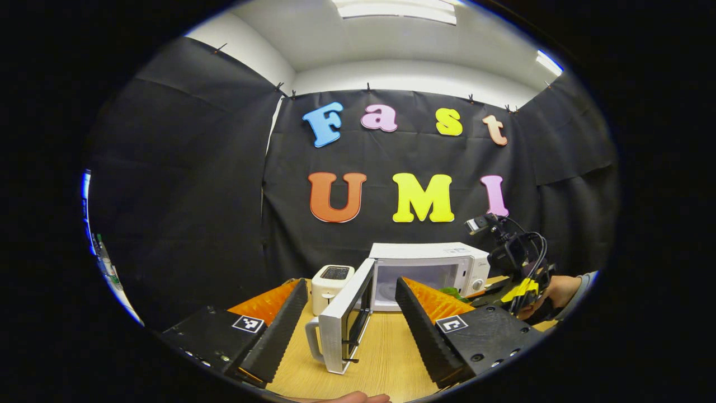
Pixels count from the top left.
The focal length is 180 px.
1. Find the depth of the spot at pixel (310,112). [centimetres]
106 cm or so.
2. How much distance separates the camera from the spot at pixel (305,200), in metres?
Looks like 0.97 m.
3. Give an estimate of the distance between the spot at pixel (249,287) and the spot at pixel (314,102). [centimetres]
It comes to 142 cm.
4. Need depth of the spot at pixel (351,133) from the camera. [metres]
Roughly 1.03 m.
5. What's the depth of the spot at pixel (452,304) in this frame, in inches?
The depth is 3 in.
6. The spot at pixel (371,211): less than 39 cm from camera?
no
